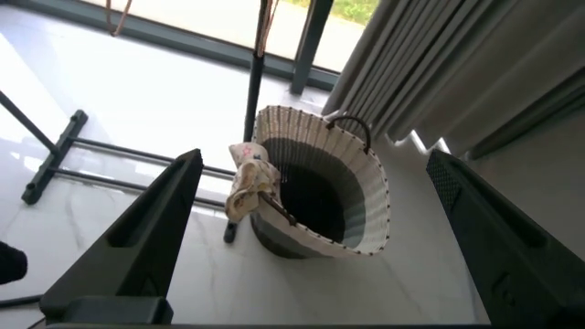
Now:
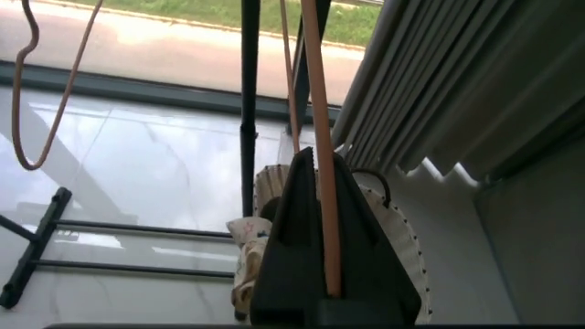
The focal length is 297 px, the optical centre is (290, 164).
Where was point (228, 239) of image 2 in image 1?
[226, 175]
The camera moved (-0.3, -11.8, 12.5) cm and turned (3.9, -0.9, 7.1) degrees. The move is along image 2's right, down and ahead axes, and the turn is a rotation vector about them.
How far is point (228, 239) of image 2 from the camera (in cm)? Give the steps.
Same point in image 1: (226, 175)
Lens distortion: small
With the camera's turn undone = (226, 175) rotated by (-3.9, 0.9, -7.1) degrees = (234, 203)
Parallax in y = 203 - 239 = -36 px
Pixels from centre = 203 - 164 = 39 px
Depth = (focal length * move down - pixels from centre * move ahead) / parallax = (297 * (-11.8) - 39 * 12.5) / (-36) = (-3504.6 - 487.5) / (-36) = -3992.1 / (-36) = 110.9 cm
